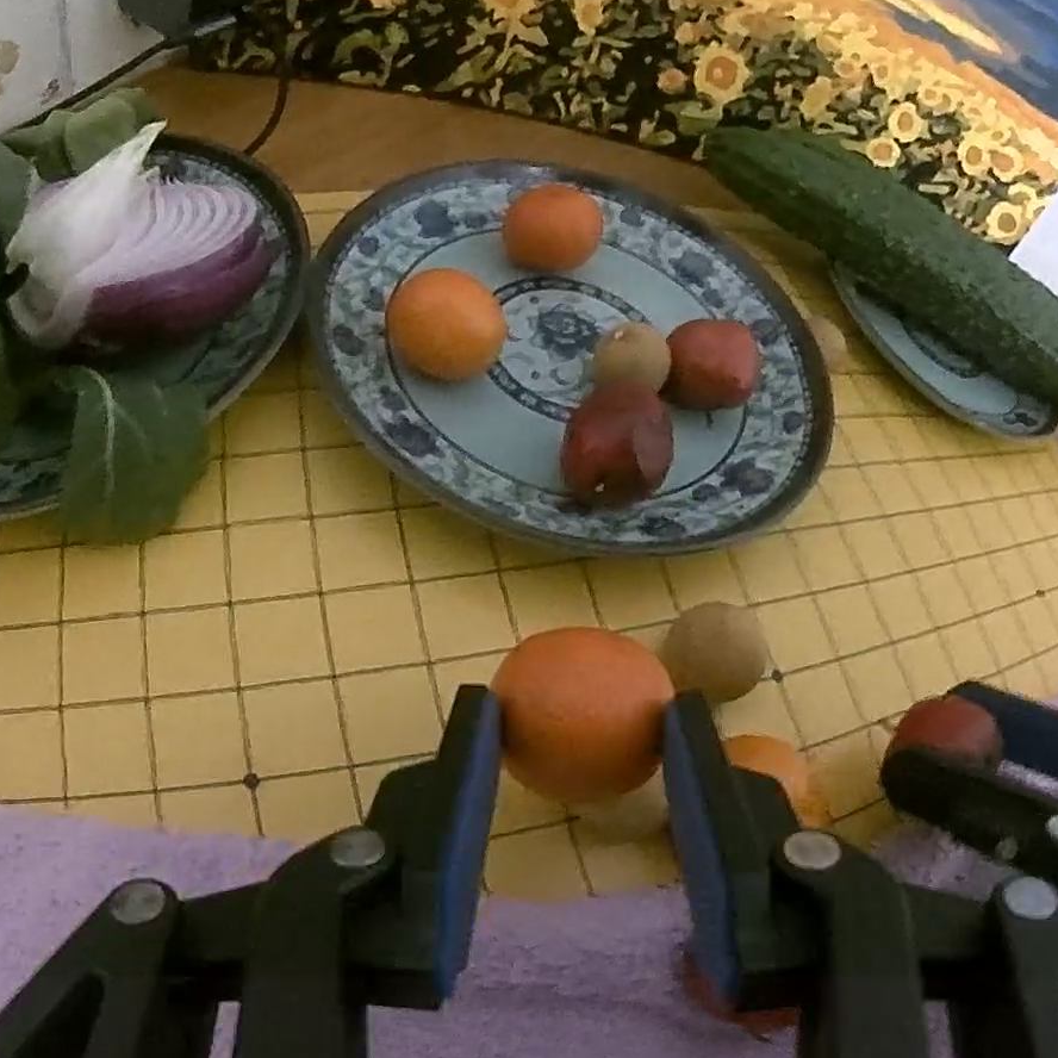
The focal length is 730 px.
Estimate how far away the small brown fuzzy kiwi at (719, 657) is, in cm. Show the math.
Real size ~ 2.6 cm
Endpoints: (694, 606), (739, 697)
Size in the image = sqrt((739 - 694)**2 + (697 - 606)**2) = 102 px
Distance = focal length * real size / size in the image = 730 * 2.6 / 102 = 18.6 cm
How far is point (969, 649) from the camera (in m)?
0.23
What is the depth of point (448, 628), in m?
0.18
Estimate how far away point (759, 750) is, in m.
0.16
